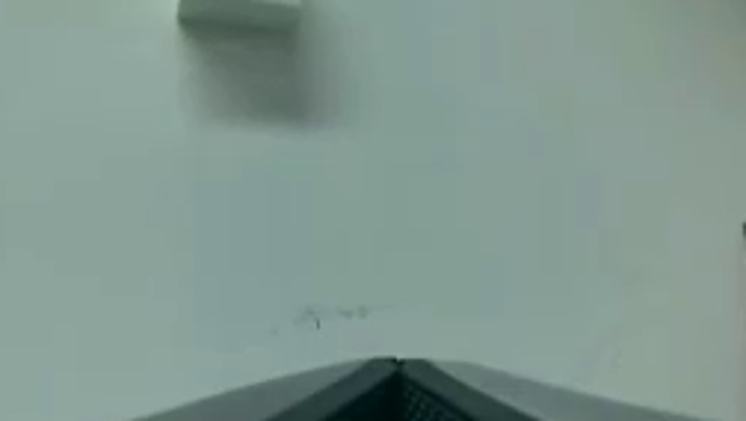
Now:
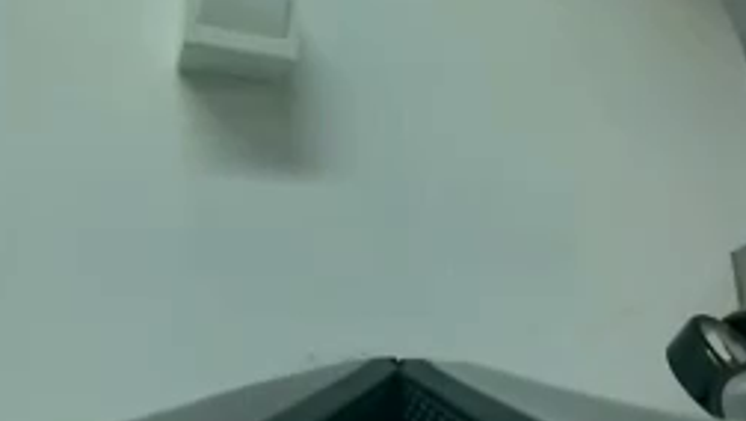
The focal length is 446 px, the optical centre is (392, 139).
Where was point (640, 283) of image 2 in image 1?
[652, 250]
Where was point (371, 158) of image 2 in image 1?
[378, 113]
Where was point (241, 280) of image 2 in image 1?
[243, 234]
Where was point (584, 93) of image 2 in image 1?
[601, 54]
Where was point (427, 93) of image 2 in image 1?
[438, 48]
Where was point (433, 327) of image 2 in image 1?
[439, 286]
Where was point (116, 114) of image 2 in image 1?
[117, 65]
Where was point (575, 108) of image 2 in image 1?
[591, 69]
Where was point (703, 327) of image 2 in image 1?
moved
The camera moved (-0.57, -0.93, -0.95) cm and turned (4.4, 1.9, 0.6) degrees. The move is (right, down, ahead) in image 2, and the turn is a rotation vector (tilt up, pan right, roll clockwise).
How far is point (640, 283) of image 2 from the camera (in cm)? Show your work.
Match in image 1: (652, 250)
Lens distortion: too large to triangulate
Depth by eye ~ 57.4 cm
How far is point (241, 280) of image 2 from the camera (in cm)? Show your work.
Match in image 1: (243, 234)
Lens distortion: too large to triangulate
Depth by eye ~ 29.2 cm
